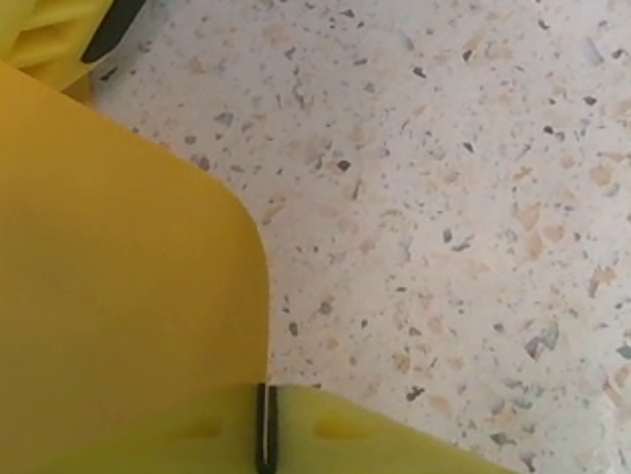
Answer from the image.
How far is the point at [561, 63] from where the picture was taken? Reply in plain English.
The point at [561, 63] has a depth from the camera of 13.7cm.
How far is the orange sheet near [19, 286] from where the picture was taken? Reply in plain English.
The orange sheet near [19, 286] has a depth from the camera of 11.8cm.
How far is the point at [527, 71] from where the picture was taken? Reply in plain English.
The point at [527, 71] has a depth from the camera of 13.8cm.
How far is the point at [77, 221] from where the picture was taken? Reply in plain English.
The point at [77, 221] has a depth from the camera of 11.5cm.
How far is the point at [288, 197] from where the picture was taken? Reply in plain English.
The point at [288, 197] has a depth from the camera of 14.3cm.
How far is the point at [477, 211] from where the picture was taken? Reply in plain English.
The point at [477, 211] has a depth from the camera of 13.5cm.
